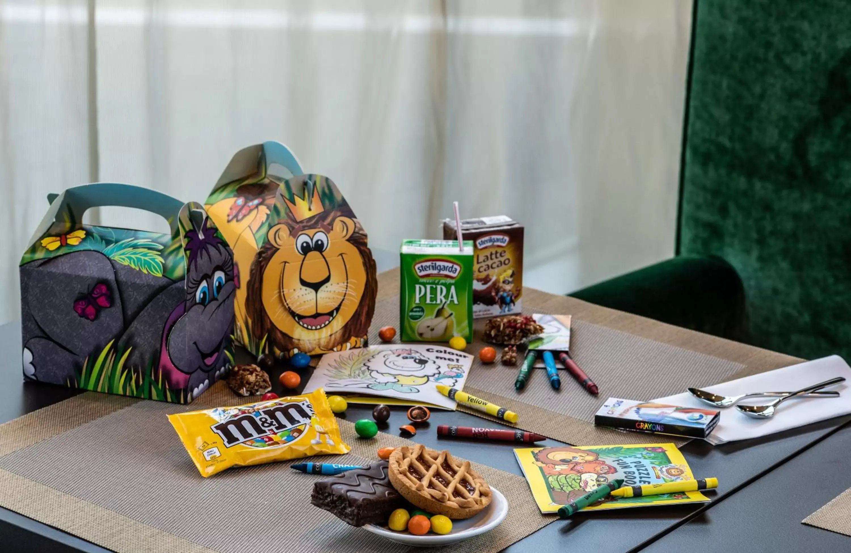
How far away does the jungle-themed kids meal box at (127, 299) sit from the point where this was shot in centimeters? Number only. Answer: 111.7
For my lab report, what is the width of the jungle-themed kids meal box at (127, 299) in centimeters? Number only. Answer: 17.7
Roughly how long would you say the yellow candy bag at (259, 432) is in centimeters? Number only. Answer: 11.6
